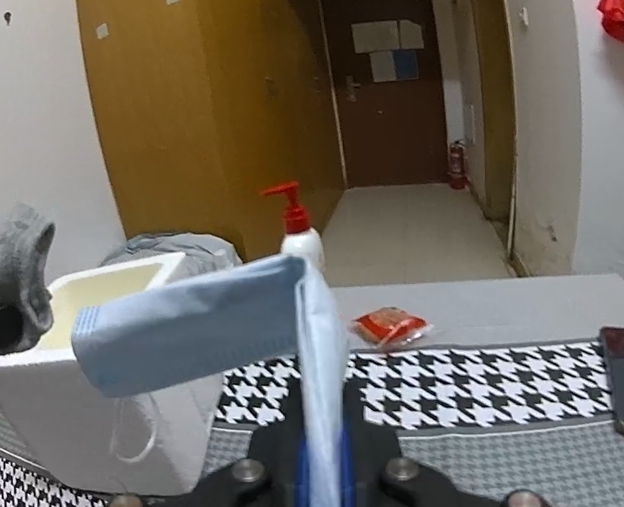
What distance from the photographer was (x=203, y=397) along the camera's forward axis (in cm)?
36.1

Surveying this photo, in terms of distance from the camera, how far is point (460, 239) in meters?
2.51

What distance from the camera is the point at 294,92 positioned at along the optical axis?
240.9cm

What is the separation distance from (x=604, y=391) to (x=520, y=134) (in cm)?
176.0

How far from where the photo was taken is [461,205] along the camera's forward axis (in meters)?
3.09

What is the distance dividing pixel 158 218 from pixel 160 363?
1.64 m

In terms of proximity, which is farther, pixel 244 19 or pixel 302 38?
pixel 302 38

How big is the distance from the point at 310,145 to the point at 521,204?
1.51 meters

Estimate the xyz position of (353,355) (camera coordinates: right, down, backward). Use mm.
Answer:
(47, 117, -447)

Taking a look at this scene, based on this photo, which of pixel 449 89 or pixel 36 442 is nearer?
pixel 36 442

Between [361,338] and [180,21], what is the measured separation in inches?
53.82

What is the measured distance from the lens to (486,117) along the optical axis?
2454 millimetres

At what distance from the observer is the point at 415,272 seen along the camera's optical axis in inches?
86.89

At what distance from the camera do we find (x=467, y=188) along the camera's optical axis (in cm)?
350.5

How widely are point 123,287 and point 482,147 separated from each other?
2.80 meters

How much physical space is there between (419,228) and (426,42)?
1.88 m

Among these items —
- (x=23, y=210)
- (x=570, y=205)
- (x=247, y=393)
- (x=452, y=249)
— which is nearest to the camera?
(x=23, y=210)

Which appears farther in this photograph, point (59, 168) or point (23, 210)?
point (59, 168)

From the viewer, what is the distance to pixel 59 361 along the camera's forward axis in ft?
0.75

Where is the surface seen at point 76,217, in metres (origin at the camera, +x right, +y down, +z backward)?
(-0.942, -0.162, -1.401)

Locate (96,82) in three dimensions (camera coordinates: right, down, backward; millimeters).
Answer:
(-913, -747, -1417)

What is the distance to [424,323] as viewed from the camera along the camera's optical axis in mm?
450

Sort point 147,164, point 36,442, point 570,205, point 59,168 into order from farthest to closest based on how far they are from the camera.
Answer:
1. point 147,164
2. point 59,168
3. point 570,205
4. point 36,442
